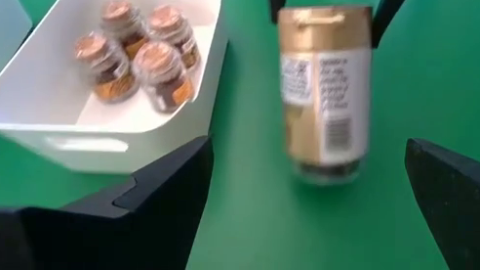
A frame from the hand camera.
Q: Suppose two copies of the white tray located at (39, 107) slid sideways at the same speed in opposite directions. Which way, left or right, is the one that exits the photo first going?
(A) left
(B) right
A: (A) left
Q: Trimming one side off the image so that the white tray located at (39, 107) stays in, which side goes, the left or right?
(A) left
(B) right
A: (B) right
